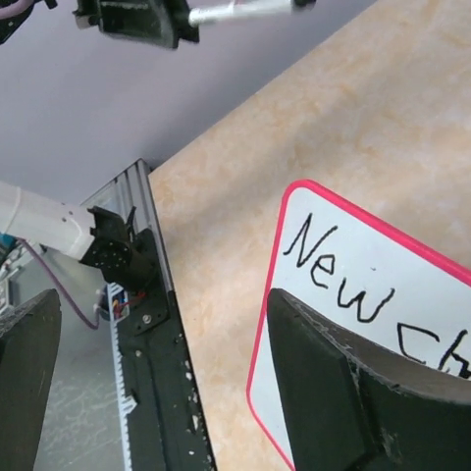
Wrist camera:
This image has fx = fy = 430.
From fingertips to the whiteboard at column 362, row 274, what's the distance? Tell me briefly.

I estimate 188 millimeters.

